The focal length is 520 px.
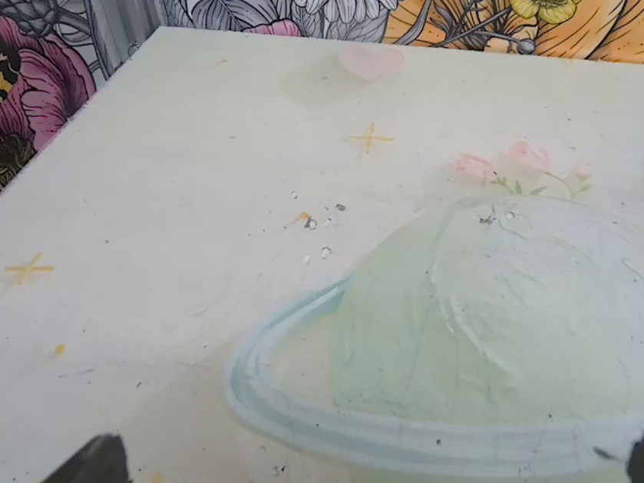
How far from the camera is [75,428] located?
0.223m

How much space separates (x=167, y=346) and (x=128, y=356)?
0.052 feet

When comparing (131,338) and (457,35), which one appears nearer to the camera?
(131,338)

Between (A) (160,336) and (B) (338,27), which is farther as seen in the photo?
(B) (338,27)

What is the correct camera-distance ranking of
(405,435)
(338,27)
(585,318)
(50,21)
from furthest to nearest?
1. (338,27)
2. (50,21)
3. (585,318)
4. (405,435)

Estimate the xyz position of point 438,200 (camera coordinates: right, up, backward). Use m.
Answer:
(0.068, 0.023, -0.290)

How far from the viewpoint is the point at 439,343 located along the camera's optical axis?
232 mm

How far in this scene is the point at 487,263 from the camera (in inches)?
10.16

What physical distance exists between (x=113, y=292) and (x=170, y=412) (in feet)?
0.228

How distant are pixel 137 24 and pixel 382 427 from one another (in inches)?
15.72

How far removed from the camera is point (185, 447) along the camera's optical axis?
0.214 metres

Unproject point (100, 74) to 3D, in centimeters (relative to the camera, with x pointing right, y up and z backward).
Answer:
(-19.2, 14.0, -46.9)

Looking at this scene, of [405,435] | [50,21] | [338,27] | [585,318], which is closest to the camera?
[405,435]

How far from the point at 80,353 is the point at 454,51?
0.322m

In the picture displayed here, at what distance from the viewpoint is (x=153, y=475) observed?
209 mm

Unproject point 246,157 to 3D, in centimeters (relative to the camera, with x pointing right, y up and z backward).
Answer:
(-4.5, 5.1, -32.6)

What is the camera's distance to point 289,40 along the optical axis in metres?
0.421

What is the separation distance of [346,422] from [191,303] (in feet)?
0.302

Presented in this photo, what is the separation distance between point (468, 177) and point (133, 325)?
0.191 meters

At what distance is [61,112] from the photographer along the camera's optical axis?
433 mm

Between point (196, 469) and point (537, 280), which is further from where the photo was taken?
point (537, 280)

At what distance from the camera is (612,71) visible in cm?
36.6

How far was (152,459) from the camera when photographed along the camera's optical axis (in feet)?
0.697
